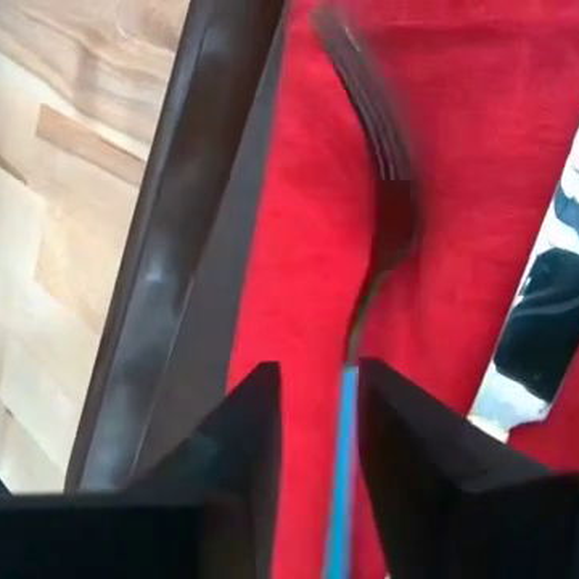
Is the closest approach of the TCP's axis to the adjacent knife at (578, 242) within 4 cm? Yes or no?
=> No.
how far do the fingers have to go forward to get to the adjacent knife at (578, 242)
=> Roughly 1.3 cm.
